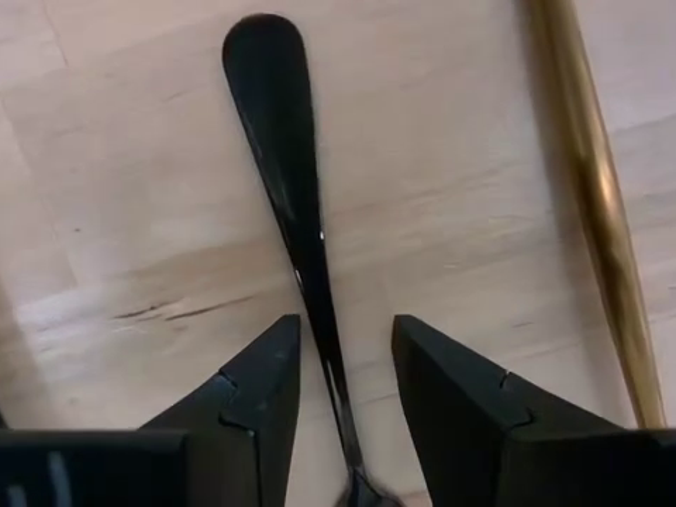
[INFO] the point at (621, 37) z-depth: 3.7 in
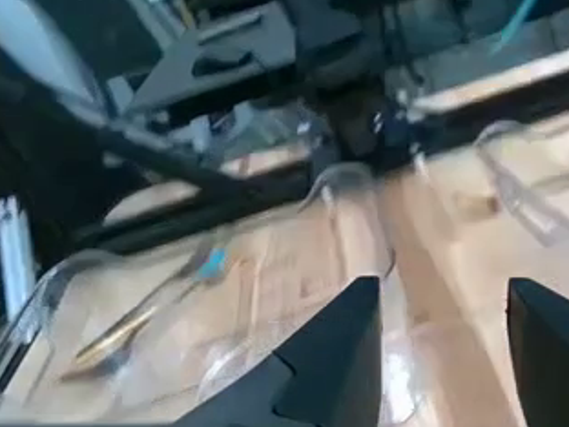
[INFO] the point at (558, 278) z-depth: 16.1 in
